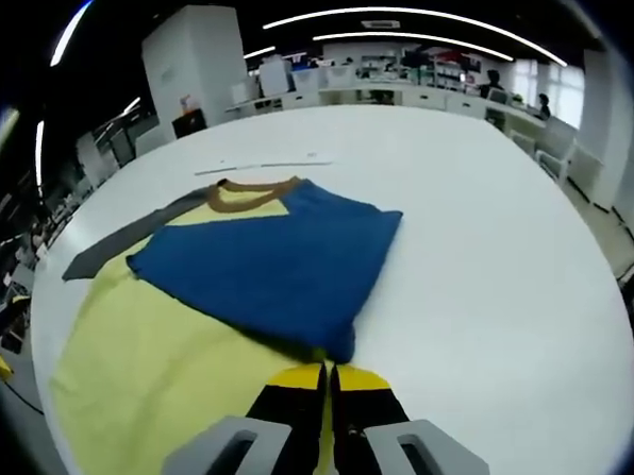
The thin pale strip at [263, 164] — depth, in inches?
14.6 in

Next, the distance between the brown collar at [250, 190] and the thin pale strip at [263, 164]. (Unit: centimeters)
10.3 cm

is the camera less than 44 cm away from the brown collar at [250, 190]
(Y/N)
Y

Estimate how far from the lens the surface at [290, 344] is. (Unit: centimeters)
12.8 cm

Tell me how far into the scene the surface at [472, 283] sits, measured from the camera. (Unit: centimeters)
13.9 cm

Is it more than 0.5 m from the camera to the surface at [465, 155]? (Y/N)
N

